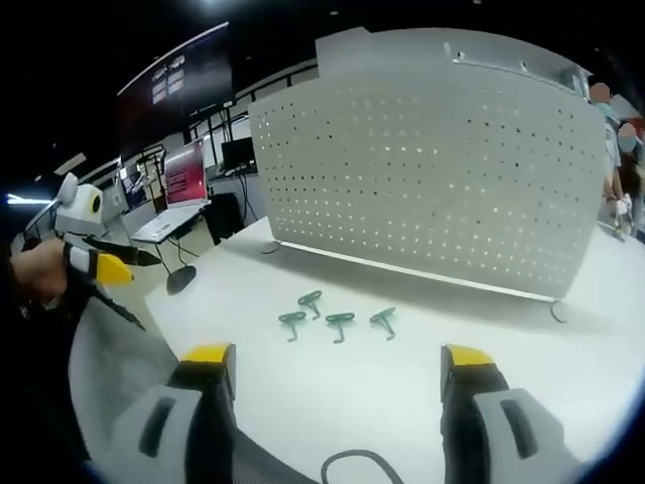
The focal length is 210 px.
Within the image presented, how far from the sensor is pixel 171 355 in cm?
25.6

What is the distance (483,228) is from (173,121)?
2.972ft

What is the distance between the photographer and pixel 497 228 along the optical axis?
0.265 m

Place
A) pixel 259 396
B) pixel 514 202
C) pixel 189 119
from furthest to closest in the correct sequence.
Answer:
pixel 189 119 > pixel 514 202 > pixel 259 396

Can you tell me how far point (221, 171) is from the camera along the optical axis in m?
2.829

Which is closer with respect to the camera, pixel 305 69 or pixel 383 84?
pixel 383 84

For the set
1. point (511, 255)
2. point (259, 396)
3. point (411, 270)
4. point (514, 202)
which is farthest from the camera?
point (411, 270)

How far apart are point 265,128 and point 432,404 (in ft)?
1.843

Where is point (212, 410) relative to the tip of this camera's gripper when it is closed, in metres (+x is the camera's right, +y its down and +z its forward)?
(-0.054, 0.001, -0.080)

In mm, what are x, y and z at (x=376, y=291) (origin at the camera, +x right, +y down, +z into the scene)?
(73, 78, 365)

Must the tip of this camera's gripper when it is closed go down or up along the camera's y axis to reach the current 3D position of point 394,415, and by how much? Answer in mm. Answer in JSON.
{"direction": "down", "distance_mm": 133}

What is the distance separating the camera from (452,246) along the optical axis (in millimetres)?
325

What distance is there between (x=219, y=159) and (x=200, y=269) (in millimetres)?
5051

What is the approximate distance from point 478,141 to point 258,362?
444mm

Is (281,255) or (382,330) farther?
(281,255)

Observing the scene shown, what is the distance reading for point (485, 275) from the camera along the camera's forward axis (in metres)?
0.311

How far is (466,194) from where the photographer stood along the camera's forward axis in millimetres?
272

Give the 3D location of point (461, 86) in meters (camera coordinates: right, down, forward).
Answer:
(0.175, -0.225, 0.193)

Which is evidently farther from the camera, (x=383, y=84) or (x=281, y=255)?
(x=281, y=255)

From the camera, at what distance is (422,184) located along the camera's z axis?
0.992 feet

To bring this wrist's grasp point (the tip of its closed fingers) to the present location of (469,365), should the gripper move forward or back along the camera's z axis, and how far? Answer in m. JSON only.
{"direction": "back", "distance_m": 0.061}

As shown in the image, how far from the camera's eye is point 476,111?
20.2 cm

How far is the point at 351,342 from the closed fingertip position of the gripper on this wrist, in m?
0.172

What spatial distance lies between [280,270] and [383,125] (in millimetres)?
351

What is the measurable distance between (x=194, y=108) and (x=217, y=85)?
10.9cm

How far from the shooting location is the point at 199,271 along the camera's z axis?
0.485m

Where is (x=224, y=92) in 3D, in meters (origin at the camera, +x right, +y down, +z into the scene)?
(-0.337, -0.473, 0.454)
